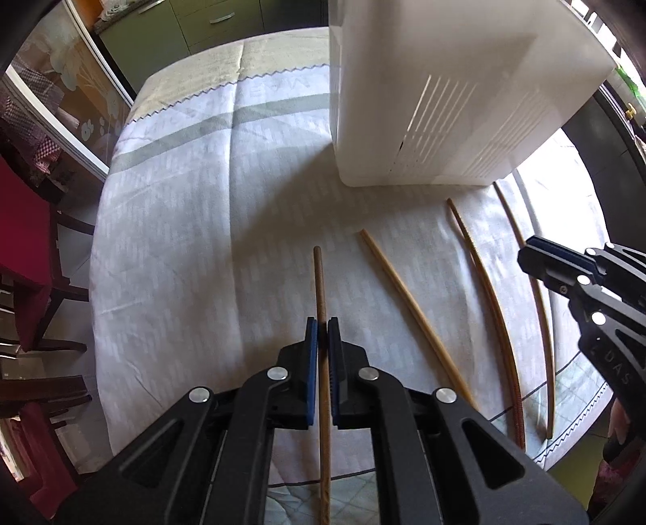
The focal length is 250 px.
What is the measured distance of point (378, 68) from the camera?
0.07 meters

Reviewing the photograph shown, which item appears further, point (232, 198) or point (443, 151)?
point (232, 198)

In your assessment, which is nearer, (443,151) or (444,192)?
(443,151)

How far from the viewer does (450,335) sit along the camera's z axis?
142mm

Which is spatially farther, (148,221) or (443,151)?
(148,221)

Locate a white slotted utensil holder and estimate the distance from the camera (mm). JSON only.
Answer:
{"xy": [436, 93], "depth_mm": 77}

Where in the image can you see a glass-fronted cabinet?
(53, 93)

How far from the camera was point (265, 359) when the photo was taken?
141 mm

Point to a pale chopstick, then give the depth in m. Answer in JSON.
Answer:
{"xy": [408, 299], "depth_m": 0.146}

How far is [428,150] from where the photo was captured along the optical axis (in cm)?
12.1

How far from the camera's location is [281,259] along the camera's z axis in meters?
0.15

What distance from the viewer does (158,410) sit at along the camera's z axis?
130 mm

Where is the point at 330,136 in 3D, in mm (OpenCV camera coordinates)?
(7, -100, 175)

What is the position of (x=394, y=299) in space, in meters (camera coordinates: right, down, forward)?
(0.045, 0.021, 0.148)

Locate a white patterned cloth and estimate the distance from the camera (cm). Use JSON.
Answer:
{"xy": [181, 242], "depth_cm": 15.8}

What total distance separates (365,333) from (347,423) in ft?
0.25

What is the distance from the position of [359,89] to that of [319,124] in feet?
0.36

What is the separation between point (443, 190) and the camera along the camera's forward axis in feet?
0.54

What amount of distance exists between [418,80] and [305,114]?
13.3 cm

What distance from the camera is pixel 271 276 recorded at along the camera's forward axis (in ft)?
0.50

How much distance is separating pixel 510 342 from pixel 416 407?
0.13 meters
